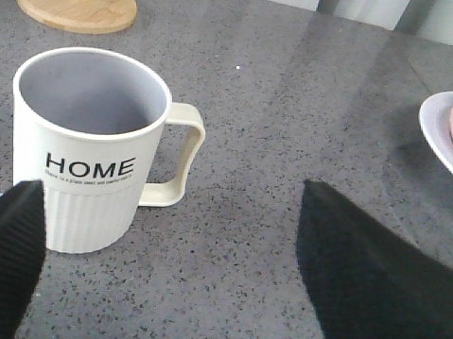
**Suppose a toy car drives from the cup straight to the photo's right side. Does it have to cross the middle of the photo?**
yes

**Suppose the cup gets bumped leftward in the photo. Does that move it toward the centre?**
no

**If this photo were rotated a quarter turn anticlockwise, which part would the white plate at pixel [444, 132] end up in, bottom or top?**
top

